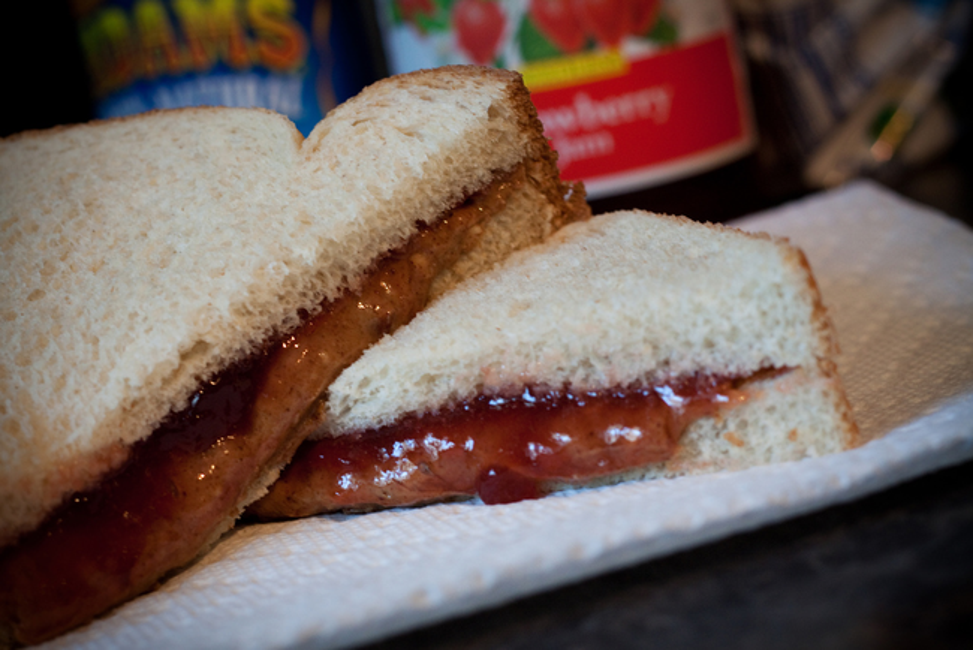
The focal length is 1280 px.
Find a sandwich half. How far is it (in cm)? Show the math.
Location: (584, 373)
Opposite edges: (252, 508), (827, 319)
Apparent span = √((827 - 252)² + (508 - 319)²) = 605 px
Actual span ≈ 9.5 cm
Depth = focal length × actual span / apparent span = 1280 × 9.5 / 605 = 20.1 cm
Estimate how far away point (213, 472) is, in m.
0.20
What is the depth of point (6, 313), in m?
0.22
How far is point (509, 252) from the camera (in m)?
0.24
